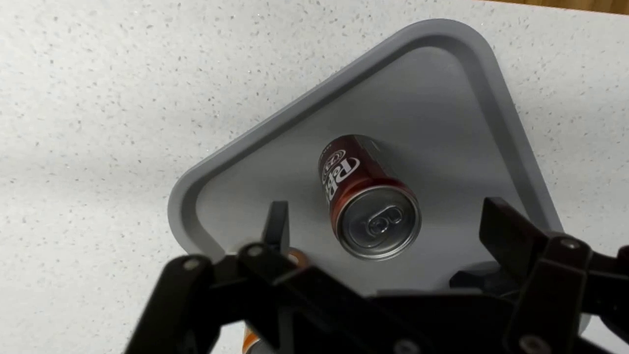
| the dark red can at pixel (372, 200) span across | 2 inches. |
